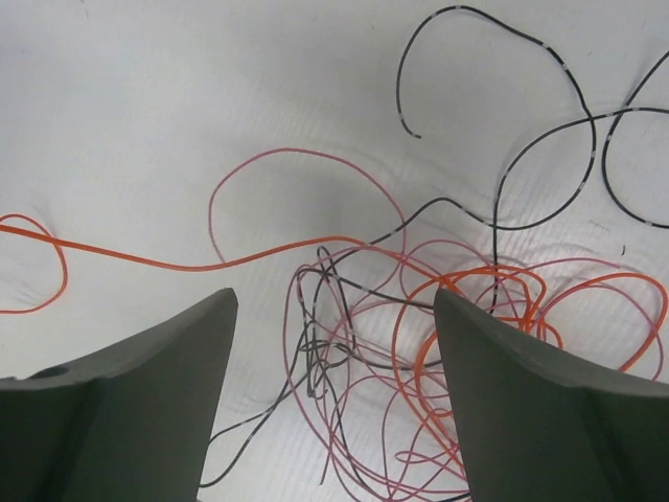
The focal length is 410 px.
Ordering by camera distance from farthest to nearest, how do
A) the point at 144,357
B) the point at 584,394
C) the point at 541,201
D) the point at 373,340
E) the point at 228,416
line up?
the point at 228,416 → the point at 373,340 → the point at 541,201 → the point at 144,357 → the point at 584,394

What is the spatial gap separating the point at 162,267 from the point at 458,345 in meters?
0.19

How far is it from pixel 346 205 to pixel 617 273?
0.460ft

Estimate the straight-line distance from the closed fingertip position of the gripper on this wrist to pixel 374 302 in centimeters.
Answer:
8.3

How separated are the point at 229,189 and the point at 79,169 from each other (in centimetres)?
9.6

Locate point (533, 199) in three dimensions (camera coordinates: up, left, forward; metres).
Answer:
(0.025, -0.097, 0.207)

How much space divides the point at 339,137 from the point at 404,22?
63mm

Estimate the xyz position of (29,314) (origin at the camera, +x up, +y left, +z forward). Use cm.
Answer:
(-4.4, 20.8, 26.9)

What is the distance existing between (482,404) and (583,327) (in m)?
0.14

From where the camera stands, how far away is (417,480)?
9.61 inches

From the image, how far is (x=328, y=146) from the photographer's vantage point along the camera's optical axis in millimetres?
219

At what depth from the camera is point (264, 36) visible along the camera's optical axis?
21.5cm

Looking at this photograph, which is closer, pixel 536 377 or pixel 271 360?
pixel 536 377

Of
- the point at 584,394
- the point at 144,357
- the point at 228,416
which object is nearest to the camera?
the point at 584,394

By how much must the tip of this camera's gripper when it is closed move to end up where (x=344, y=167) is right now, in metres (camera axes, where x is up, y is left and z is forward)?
(0.061, -0.003, 0.070)

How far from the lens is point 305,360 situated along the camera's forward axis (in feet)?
0.79

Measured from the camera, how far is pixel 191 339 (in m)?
0.10

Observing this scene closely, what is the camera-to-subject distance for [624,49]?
7.52 inches

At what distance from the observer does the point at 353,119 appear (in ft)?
0.70

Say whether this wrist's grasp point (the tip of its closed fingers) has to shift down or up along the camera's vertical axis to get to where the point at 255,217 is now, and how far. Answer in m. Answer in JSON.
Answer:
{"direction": "up", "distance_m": 0.036}

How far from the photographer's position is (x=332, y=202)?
0.22 metres

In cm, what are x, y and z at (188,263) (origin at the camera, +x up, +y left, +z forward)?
(-0.8, 9.1, 24.3)

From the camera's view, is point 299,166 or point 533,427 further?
point 299,166

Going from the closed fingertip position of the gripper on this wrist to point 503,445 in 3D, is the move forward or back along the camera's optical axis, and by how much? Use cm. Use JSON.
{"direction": "back", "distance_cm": 6.0}

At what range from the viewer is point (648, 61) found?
190 millimetres

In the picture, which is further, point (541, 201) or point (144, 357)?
point (541, 201)

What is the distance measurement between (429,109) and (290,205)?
88mm
